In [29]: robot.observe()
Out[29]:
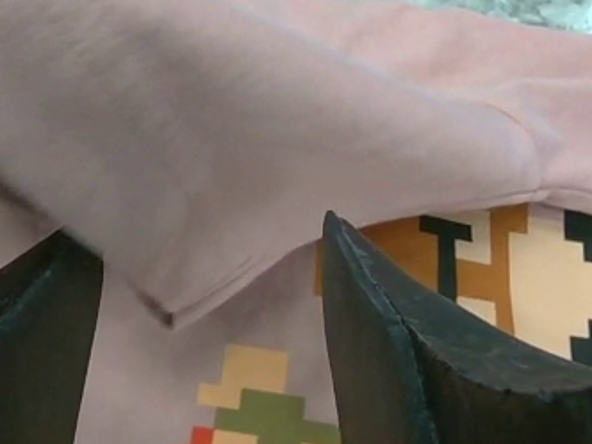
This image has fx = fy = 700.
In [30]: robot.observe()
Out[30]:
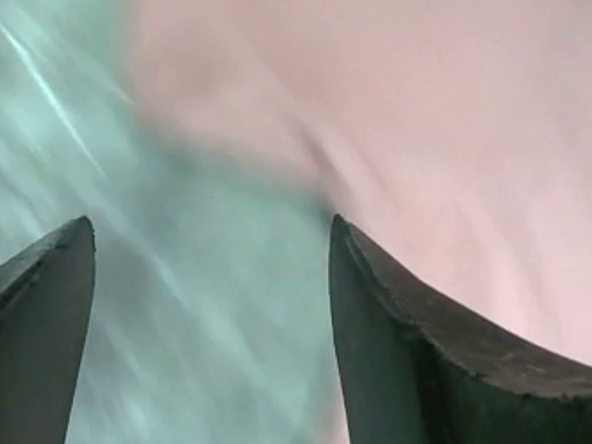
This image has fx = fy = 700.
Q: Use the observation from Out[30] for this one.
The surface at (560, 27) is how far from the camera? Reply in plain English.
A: The surface at (560, 27) sits 24.8 cm from the camera.
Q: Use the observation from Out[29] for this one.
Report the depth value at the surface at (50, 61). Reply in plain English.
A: From where the picture was taken, the surface at (50, 61) is about 8.5 cm away.
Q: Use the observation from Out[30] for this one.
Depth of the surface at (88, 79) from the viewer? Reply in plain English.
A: The scene depth at the surface at (88, 79) is 21.7 cm.
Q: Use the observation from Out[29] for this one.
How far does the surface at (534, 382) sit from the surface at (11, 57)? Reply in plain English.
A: The distance of the surface at (11, 57) from the surface at (534, 382) is about 6.6 cm.
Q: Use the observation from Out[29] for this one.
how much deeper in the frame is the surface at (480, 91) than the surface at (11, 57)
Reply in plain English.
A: The depth of the surface at (480, 91) exceeds that of the surface at (11, 57) by 18.8 cm.
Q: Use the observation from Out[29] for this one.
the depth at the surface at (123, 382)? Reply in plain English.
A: The distance between the camera and the surface at (123, 382) comes out to 23.1 cm.
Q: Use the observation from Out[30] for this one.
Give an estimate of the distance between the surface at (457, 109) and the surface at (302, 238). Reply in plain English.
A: The surface at (457, 109) and the surface at (302, 238) sit about 7.1 cm from each other.
